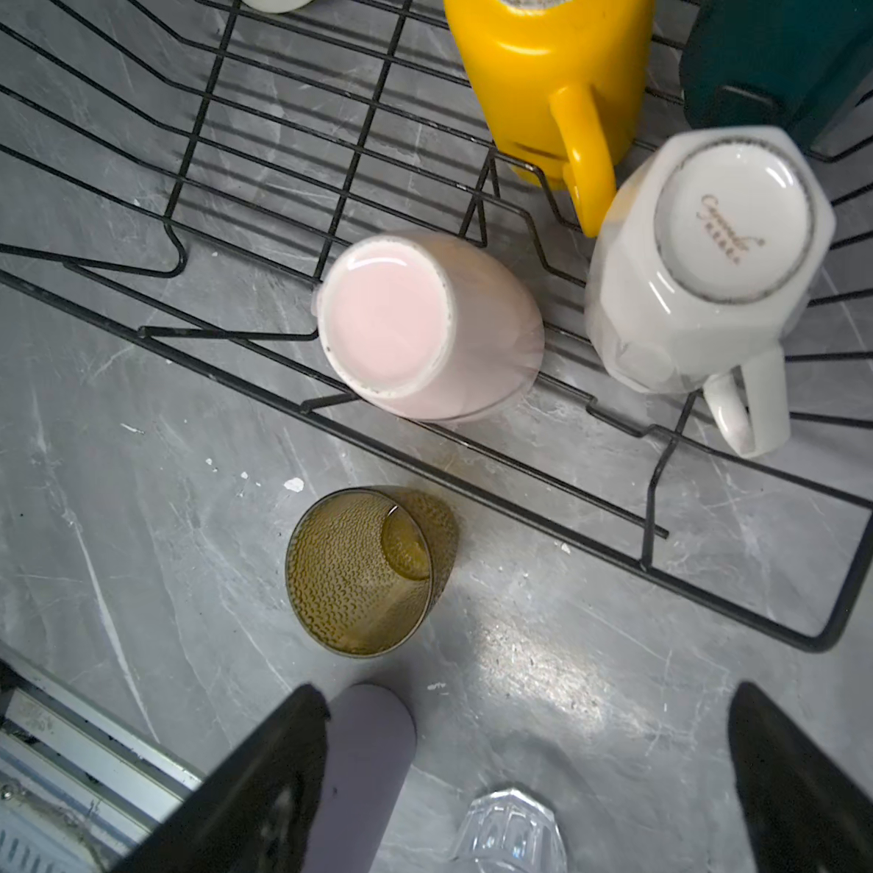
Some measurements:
[INFO] the yellow mug at (555, 59) sideways correction: 1.3cm to the right
[INFO] Up/down to aim the gripper at the white mug at (717, 231) (camera frame): Up
[INFO] hand-cam up/down offset from the tool axis to the pale pink rounded mug at (427, 317): 4.4cm up
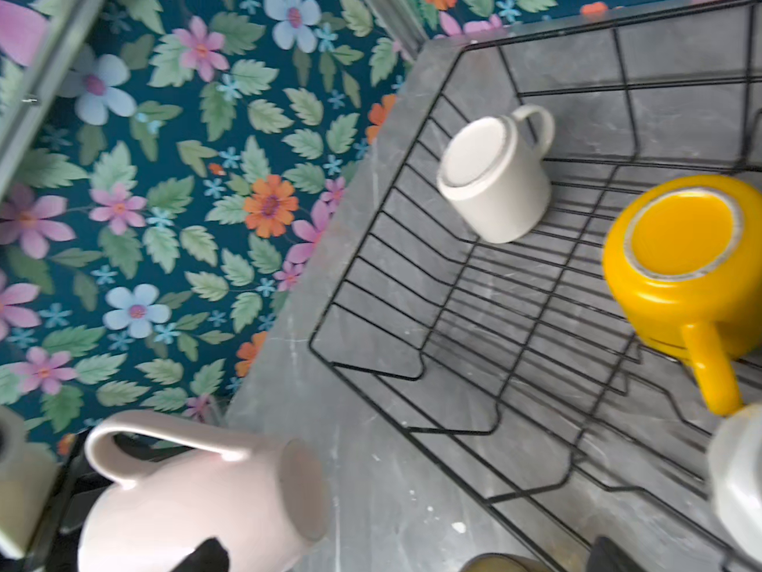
[INFO] the white mug at (495, 184) sideways correction: 8.3cm to the right
[INFO] Up/down to aim the gripper at the white mug at (495, 184) (camera frame): Up
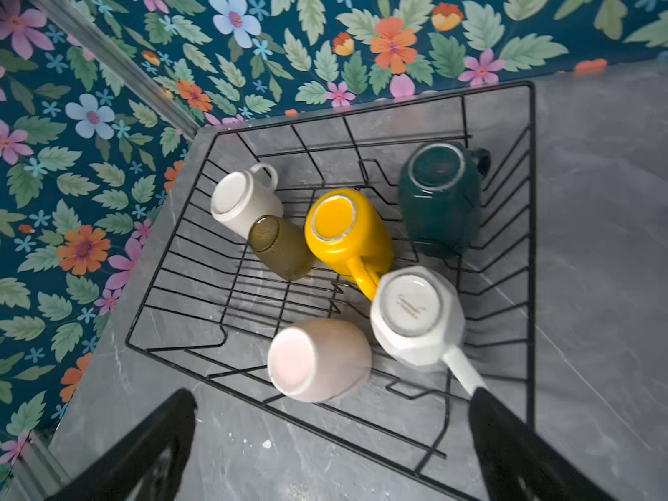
[INFO] the dark green mug at (444, 169) sideways correction: 10.2cm to the right
[INFO] Up/down to aim the gripper at the dark green mug at (444, 169) (camera frame): Up
